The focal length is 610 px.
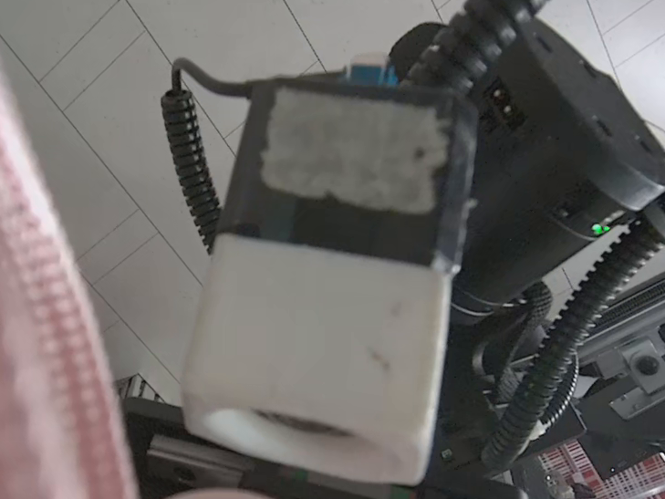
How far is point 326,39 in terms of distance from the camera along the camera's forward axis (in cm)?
70.2

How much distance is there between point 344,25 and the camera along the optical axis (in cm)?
69.9

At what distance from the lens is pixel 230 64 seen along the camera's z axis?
69.5cm

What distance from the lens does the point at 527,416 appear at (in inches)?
5.64
